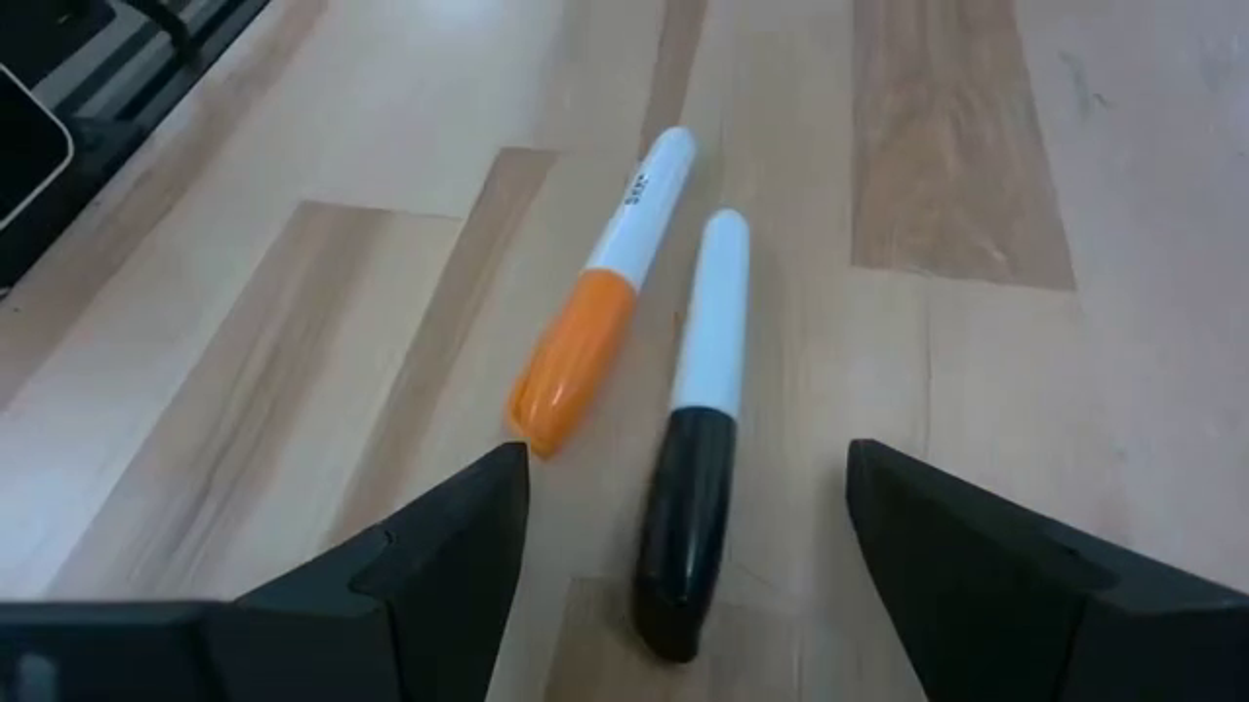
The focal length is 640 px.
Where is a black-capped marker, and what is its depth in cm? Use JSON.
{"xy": [691, 484], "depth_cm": 9.8}
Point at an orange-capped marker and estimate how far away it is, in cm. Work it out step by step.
Location: (578, 344)
Endpoints: (582, 274), (634, 304)
Apparent span = √((634 − 582)² + (304 − 274)²) = 60 px
Actual span ≈ 1.2 cm
Distance = focal length × actual span ÷ apparent span = 640 × 1.2 ÷ 60 = 12.8 cm
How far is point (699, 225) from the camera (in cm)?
14.5
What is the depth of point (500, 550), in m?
0.089
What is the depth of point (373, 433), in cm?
12.1
